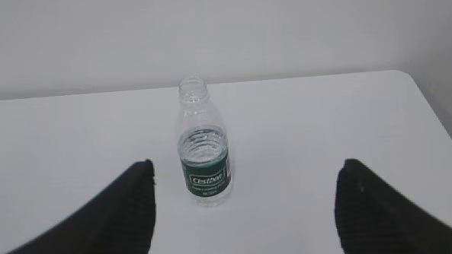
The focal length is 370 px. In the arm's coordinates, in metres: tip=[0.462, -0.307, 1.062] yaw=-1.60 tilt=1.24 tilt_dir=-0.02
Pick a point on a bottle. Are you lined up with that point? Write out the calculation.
Bottle: at (203, 147)
Spot straight below the gripper: below the picture
Offset right in the picture ≈ -0.044 m
Offset up in the picture ≈ 0.198 m
Picture right, in the arm's axes = (cos(yaw), sin(yaw)) = (cos(-1.60), sin(-1.60)) = (-0.029, -1.000)
Picture up, in the arm's axes = (-sin(yaw), cos(yaw)) = (1.000, -0.029)
Move = offset right · picture right + offset up · picture up = -0.044 · (-0.029, -1.000) + 0.198 · (1.000, -0.029) = (0.199, 0.038) m
Goal = tip + move = (0.462, -0.307) + (0.199, 0.038) = (0.661, -0.269) m
Distance to move = √(0.199² + 0.038²) = 0.203 m
Lined up (within 0.02 m)? 0.203 ≥ 0.02, so no
